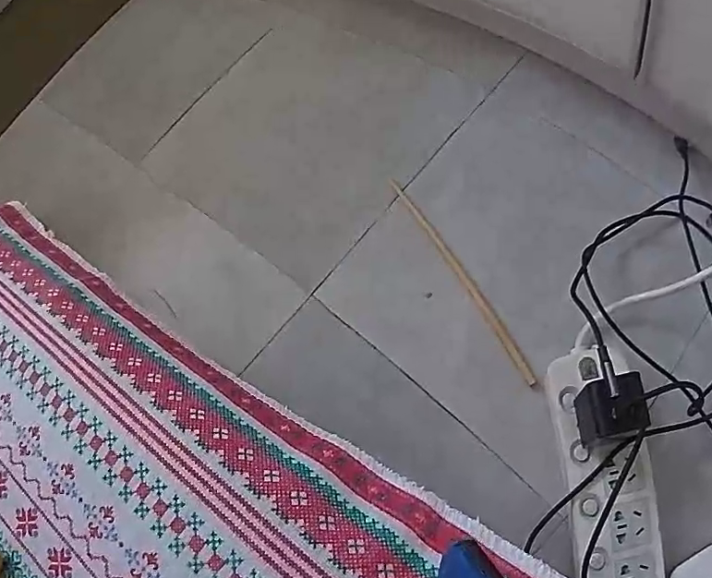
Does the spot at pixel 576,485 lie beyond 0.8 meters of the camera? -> No.
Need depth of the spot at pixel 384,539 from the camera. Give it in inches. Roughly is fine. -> 8 inches.
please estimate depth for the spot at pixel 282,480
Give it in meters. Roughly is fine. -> 0.21 meters.
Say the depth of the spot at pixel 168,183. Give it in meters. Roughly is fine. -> 0.63 meters.
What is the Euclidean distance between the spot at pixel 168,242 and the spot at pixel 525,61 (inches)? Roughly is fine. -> 18 inches.
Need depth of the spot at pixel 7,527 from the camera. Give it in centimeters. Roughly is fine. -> 22 centimeters.
